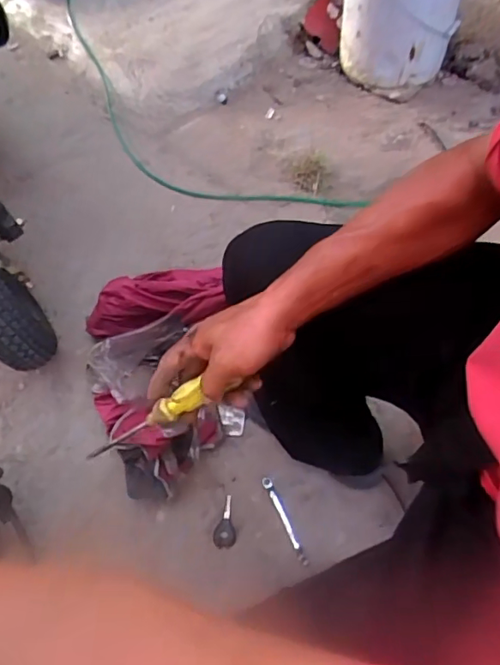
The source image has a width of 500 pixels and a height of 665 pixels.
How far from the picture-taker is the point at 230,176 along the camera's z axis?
1.26 m

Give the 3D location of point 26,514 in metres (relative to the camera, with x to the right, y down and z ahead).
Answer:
(-0.371, 0.297, 0.908)

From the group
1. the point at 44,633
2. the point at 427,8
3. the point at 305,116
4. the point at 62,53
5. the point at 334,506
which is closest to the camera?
the point at 44,633

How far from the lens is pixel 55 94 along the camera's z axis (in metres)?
1.35

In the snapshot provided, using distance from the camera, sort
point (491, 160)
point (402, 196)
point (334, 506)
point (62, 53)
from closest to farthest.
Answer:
point (491, 160) < point (402, 196) < point (334, 506) < point (62, 53)

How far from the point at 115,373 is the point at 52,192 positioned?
59.5cm

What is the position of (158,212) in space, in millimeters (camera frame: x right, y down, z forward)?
(-217, -285, 1209)

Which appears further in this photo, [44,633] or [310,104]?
[310,104]

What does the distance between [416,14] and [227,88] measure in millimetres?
504

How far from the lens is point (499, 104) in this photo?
52.66 inches

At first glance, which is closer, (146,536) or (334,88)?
(146,536)

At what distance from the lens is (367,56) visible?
4.201 feet

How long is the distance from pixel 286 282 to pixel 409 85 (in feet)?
3.64

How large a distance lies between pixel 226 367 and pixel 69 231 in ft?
2.76

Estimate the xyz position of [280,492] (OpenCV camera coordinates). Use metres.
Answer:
(0.049, 0.259, 0.908)

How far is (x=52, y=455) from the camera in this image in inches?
37.52

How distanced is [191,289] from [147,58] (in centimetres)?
86.5

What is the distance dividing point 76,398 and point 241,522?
37.3cm

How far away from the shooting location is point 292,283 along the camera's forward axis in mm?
467

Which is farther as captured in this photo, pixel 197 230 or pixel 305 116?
pixel 305 116

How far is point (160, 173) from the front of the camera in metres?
1.27

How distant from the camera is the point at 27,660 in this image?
310 millimetres

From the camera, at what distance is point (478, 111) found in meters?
1.32
